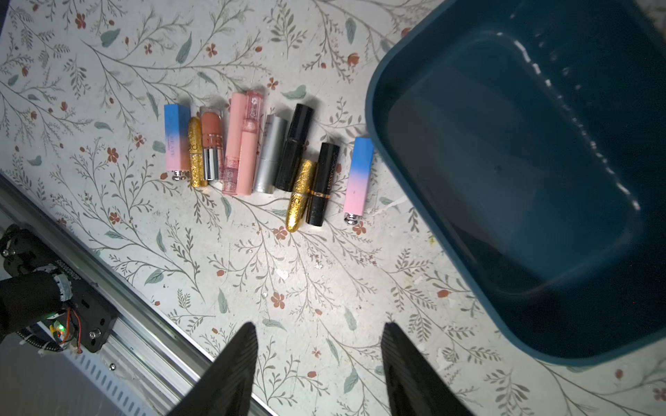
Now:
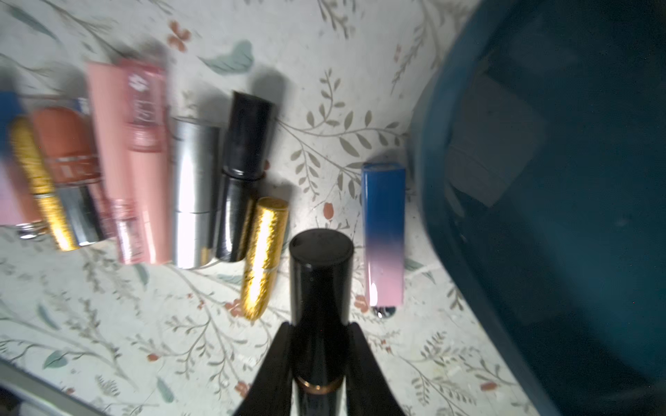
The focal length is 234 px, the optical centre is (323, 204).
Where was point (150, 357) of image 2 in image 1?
[219, 272]
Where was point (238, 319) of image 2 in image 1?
[280, 241]
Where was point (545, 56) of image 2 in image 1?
[439, 88]
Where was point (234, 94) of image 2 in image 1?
[296, 104]
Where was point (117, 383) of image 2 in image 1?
[191, 296]
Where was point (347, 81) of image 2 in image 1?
[349, 102]
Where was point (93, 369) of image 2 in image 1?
[178, 284]
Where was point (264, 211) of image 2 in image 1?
[305, 161]
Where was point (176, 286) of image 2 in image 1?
[246, 218]
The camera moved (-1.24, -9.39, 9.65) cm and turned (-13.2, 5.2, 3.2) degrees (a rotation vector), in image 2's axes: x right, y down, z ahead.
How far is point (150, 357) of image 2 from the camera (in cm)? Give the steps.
In image 1: (219, 272)
Lens distortion: small, but non-square pixels can throw off triangulation
Depth: about 18.6 cm
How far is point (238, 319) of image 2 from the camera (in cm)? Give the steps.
In image 1: (280, 241)
Lens distortion: small, but non-square pixels can throw off triangulation
Depth: about 16.4 cm
